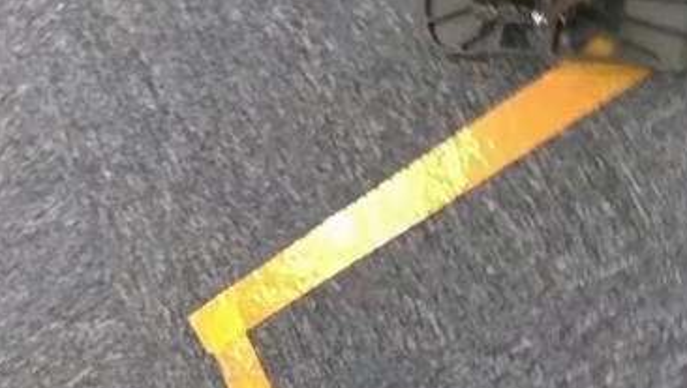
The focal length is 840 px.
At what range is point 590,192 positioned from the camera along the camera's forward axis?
0.63 meters

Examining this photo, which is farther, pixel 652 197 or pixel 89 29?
pixel 89 29

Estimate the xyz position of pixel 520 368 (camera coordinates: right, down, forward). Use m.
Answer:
(0.134, 0.134, 0.643)

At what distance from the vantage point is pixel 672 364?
59.5 centimetres

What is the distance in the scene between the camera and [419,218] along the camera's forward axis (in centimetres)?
69.4

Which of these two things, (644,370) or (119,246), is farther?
(119,246)

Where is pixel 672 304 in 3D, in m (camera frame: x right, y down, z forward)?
(0.229, 0.078, 0.600)

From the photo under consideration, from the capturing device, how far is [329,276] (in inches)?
28.64

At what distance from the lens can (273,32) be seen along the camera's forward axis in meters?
0.78

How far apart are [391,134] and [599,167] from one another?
170mm

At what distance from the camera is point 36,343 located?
88.0cm

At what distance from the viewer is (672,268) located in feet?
1.98

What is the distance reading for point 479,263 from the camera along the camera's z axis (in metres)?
0.67

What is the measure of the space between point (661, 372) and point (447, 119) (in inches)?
9.84

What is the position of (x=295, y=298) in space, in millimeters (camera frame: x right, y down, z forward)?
(-43, 93, 739)

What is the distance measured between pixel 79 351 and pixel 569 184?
51.8 cm

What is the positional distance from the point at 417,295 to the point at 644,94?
0.23 meters

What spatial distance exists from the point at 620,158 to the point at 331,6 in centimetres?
28.1

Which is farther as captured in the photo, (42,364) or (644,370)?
(42,364)

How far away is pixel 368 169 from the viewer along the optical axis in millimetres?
719

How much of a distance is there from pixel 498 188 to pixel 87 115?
449 mm
